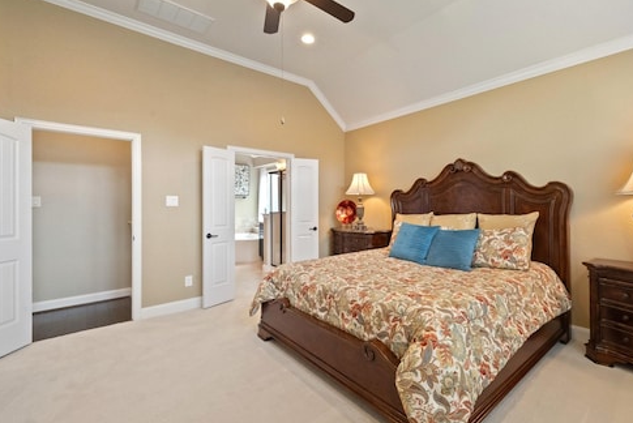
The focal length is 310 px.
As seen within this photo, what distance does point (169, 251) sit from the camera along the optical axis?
3.84m

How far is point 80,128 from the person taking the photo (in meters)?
3.32

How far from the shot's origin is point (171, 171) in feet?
12.7

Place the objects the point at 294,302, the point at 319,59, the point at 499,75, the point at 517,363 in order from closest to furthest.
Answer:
1. the point at 517,363
2. the point at 294,302
3. the point at 499,75
4. the point at 319,59

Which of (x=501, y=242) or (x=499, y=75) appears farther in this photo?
(x=499, y=75)

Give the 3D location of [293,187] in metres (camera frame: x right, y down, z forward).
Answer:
(-0.34, -0.38, 4.83)

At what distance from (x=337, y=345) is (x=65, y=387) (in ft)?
6.34

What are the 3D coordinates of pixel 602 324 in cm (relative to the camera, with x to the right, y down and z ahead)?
(231, 91, 231)

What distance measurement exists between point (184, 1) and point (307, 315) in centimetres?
327

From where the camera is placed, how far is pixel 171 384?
89.2 inches

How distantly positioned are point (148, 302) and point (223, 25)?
3271 mm

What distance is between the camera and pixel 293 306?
8.52 feet

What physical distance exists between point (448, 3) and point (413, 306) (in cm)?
293

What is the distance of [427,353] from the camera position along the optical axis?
146 cm

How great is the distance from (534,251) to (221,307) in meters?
3.68

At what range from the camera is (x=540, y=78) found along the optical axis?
121 inches

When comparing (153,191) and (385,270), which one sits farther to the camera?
(153,191)

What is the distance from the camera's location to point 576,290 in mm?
2839

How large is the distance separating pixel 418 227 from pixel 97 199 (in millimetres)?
4324

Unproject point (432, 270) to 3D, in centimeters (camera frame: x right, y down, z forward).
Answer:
(104, 52, 265)

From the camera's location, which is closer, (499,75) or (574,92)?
(574,92)

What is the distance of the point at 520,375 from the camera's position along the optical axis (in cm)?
208

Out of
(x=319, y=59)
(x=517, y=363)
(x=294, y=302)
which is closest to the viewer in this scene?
(x=517, y=363)
